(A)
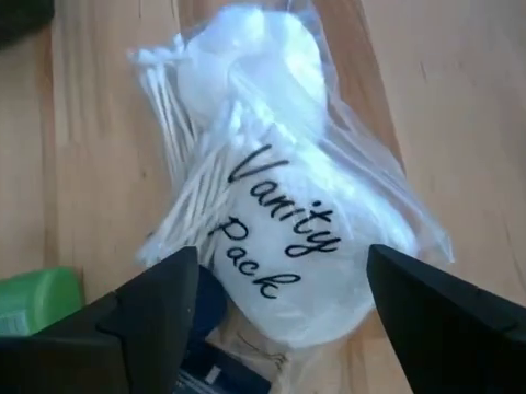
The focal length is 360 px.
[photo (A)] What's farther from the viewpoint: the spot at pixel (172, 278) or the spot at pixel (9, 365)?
the spot at pixel (172, 278)

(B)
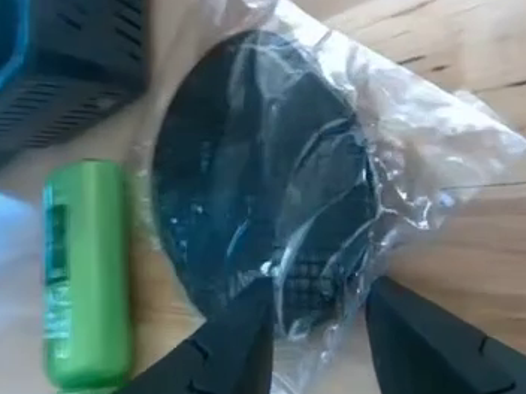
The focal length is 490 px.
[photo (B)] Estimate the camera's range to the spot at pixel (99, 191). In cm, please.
18.6 cm

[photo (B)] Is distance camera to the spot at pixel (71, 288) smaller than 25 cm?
yep

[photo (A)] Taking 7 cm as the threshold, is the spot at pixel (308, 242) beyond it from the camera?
yep

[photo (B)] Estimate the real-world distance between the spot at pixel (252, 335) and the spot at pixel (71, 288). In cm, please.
12.2 cm

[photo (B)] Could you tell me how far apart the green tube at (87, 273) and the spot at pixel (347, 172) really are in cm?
10.9 cm

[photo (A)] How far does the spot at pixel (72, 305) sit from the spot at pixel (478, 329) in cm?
16.8 cm

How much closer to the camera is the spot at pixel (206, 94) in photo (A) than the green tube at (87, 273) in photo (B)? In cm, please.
3.3 cm

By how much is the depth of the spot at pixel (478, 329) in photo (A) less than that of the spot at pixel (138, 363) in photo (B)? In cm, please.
11.7 cm

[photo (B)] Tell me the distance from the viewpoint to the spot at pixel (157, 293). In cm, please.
17.7 cm

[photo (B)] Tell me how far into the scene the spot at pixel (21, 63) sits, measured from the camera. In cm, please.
14.7 cm

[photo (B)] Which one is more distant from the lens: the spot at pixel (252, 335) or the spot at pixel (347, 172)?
the spot at pixel (347, 172)

